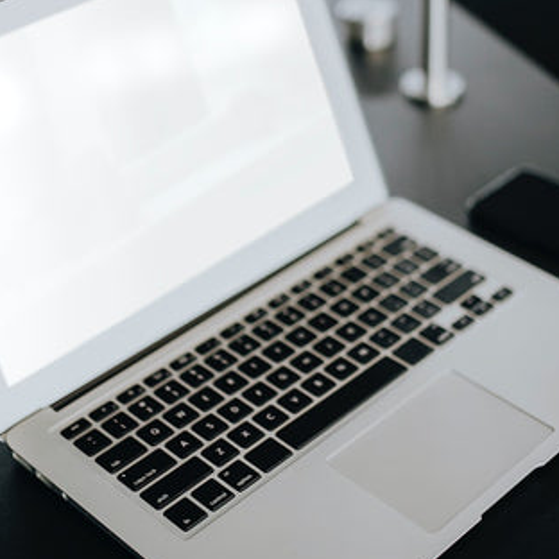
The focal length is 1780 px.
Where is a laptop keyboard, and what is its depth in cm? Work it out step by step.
Pixel: (278, 375)
Edges: (113, 475), (468, 267)
Span in pixels = √((468 − 113)² + (475 − 267)²) = 411 px
Real span ≈ 21.9 cm
Depth = focal length × real span / span in pixels = 1780 × 21.9 / 411 = 94.8 cm
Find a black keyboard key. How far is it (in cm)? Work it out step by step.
Pixel: (341, 402)
Edges: (283, 439), (396, 362)
Span in pixels = √((396 − 283)² + (439 − 362)²) = 137 px
Real span ≈ 7.2 cm
Depth = focal length × real span / span in pixels = 1780 × 7.2 / 137 = 93.5 cm
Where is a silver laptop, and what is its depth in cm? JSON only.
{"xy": [226, 285], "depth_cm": 99.5}
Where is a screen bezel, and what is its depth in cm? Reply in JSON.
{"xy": [199, 287], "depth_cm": 98.5}
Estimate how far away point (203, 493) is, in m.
0.89
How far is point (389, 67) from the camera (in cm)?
128.4
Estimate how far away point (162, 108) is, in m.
0.98
